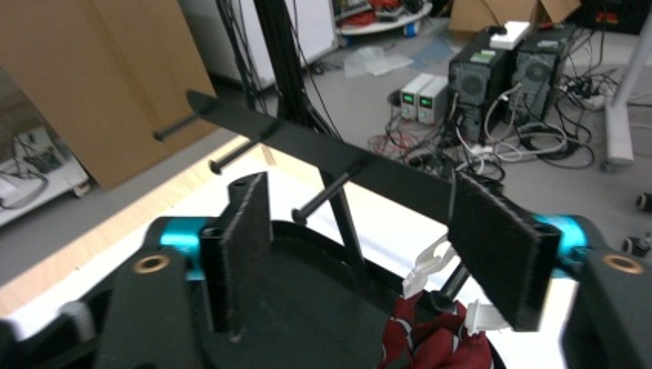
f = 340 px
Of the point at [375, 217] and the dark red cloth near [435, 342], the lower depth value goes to the dark red cloth near [435, 342].
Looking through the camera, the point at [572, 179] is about 1.21 m away.
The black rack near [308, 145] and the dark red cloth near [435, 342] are 0.15 m apart.
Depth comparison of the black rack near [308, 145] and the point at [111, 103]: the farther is the point at [111, 103].
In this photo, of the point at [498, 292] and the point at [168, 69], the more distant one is the point at [168, 69].
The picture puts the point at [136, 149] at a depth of 1.67 m.
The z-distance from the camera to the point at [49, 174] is 1.71 m.
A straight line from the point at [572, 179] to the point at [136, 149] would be 1.92 m long.
